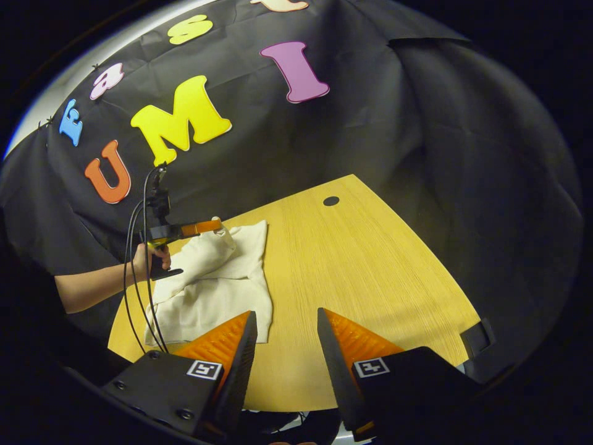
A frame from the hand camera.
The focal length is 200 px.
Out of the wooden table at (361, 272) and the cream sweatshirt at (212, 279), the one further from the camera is the cream sweatshirt.
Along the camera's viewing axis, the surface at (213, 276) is 507 mm out.
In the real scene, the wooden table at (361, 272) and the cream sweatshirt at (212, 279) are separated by 398 mm, point to point.
